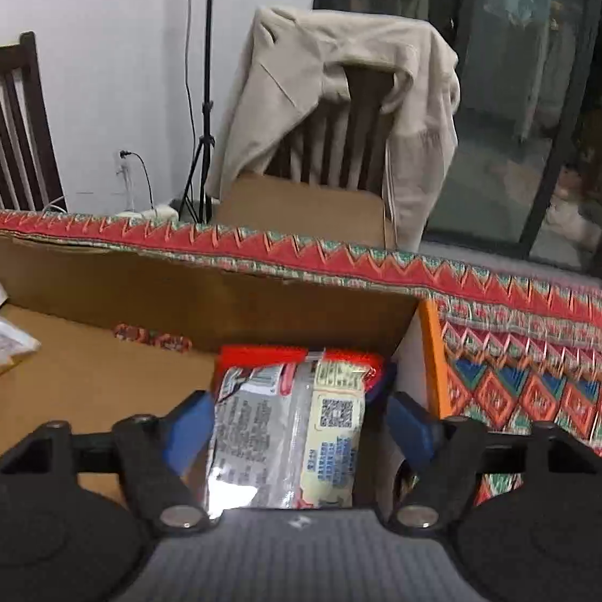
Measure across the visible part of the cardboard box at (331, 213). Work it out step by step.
Physical span: about 38.7 cm
Edge pixels: (225, 197), (390, 222)
Span in the image = sqrt((390 - 225)^2 + (222 - 197)^2) = 167 px
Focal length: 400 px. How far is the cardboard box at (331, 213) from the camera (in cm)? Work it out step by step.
Distance = focal length * physical span / span in the image = 400 * 38.7 / 167 = 92.7 cm
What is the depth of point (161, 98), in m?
1.46
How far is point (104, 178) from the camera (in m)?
1.22
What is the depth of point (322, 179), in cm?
100.3
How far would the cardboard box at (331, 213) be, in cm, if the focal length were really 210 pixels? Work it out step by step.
Distance = focal length * physical span / span in the image = 210 * 38.7 / 167 = 48.7 cm
